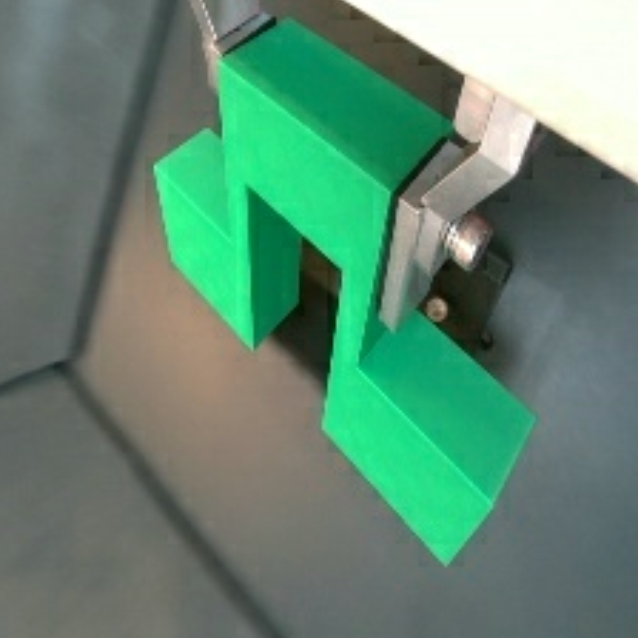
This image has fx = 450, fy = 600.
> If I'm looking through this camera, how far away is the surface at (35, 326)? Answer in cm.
About 35.4 centimeters
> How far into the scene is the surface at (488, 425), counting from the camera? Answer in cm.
About 14.1 centimeters
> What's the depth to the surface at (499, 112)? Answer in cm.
About 9.0 centimeters
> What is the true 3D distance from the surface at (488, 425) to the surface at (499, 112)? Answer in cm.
About 7.7 centimeters
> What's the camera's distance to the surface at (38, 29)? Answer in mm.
About 291 millimeters
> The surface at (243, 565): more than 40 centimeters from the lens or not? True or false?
False
